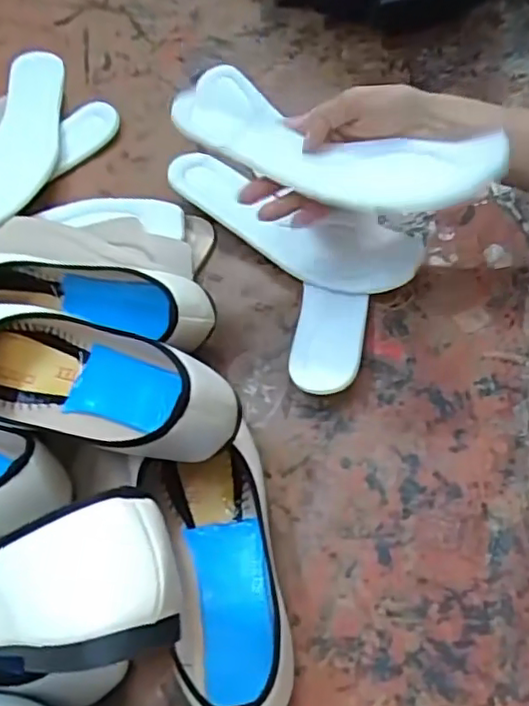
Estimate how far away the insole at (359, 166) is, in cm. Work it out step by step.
Edges: (172, 100), (497, 179)
True span ≈ 25.2 cm
Span in the image = √((497 − 172)² + (179 − 100)²) = 334 px
Focal length ≈ 620 px
Depth = focal length × true span ÷ span in the image = 620 × 25.2 ÷ 334 = 46.8 cm
